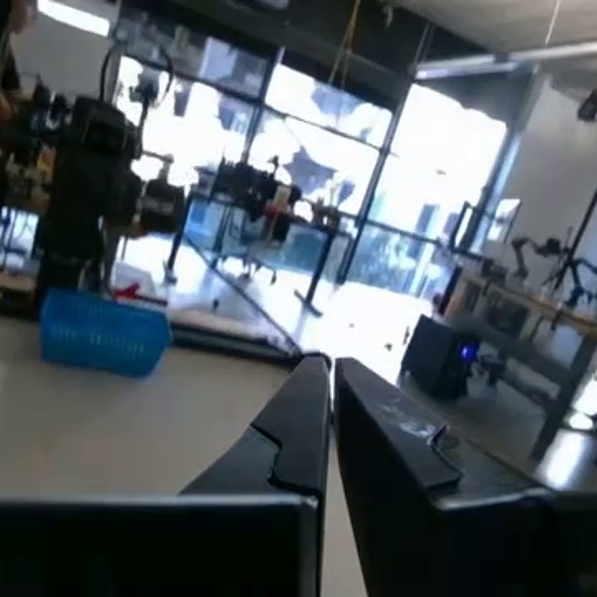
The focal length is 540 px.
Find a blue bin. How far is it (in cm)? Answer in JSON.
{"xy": [103, 334], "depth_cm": 62.0}
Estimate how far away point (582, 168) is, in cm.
425.1
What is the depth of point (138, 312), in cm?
71.0
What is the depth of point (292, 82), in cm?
443.8
